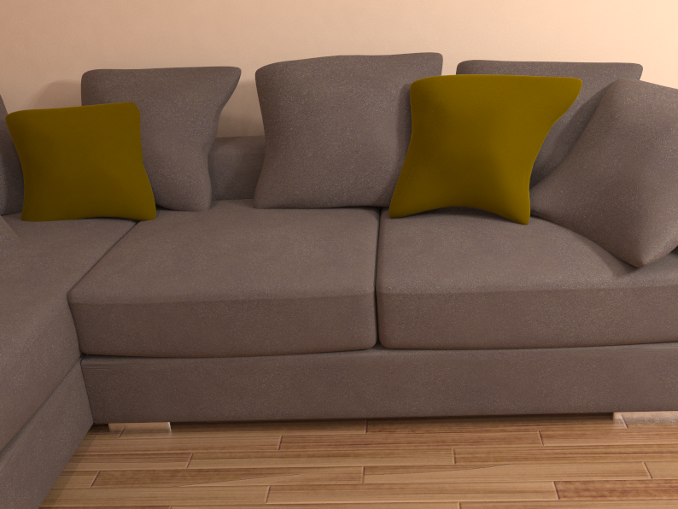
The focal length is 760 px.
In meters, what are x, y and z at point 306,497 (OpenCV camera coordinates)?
(-0.10, 0.73, 2.26)

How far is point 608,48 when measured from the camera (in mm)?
3415

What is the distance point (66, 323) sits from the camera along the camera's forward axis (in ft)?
7.96

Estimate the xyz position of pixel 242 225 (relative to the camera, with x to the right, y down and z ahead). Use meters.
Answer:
(-0.36, -0.11, 2.84)

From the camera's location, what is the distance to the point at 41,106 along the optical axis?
12.2ft

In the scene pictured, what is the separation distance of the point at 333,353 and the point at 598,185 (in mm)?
1027

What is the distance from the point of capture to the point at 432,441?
2.48m

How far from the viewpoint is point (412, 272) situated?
7.85ft

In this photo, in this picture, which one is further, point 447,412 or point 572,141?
point 572,141

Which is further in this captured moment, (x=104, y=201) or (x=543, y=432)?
(x=104, y=201)

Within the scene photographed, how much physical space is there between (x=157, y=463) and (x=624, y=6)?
271 cm

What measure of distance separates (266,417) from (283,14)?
188cm

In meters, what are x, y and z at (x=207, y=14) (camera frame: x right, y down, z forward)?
(-0.60, -1.10, 3.49)

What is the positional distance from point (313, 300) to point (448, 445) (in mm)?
650

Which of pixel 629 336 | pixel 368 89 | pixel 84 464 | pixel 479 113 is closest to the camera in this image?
pixel 629 336

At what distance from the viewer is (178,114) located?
10.4 ft

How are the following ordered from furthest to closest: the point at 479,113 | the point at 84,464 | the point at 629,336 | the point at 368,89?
1. the point at 368,89
2. the point at 479,113
3. the point at 84,464
4. the point at 629,336

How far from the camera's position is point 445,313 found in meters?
2.35

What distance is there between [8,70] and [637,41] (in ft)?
9.63

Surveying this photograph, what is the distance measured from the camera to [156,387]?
254cm

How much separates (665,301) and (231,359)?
1.37 m

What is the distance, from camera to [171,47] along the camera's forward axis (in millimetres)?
3556

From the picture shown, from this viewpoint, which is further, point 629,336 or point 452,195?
point 452,195
